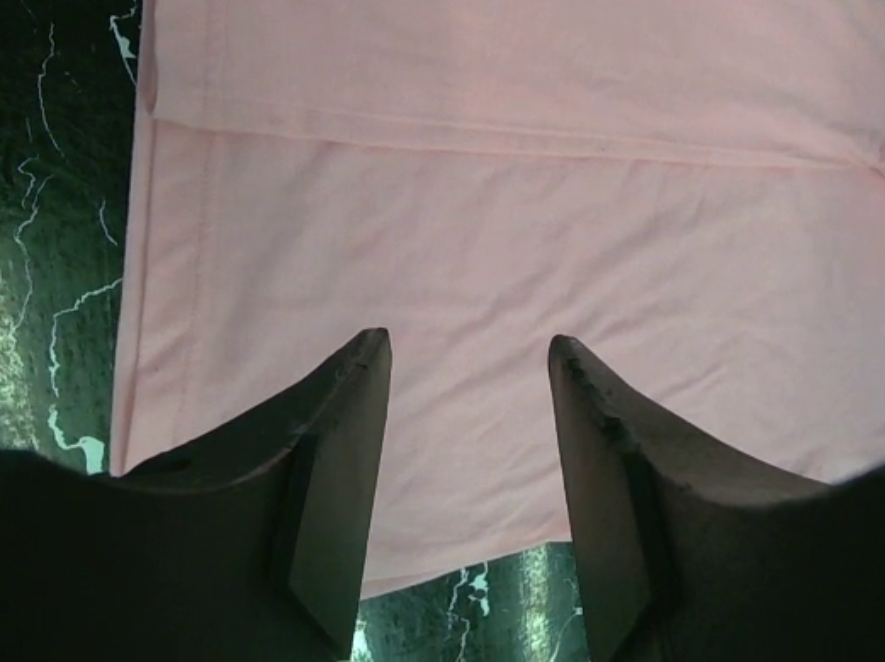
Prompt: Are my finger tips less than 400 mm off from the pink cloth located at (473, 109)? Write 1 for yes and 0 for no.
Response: 1

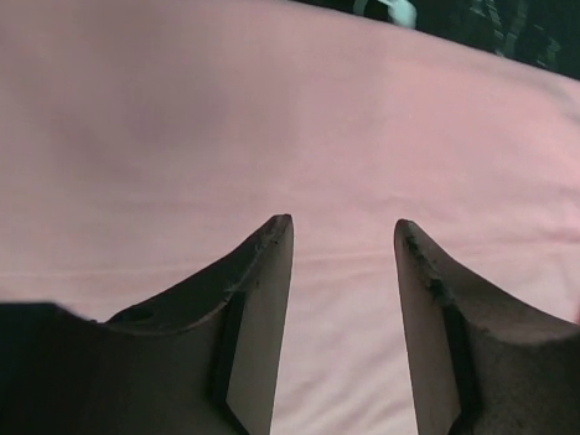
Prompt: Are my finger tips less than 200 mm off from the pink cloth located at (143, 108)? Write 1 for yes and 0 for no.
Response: 1

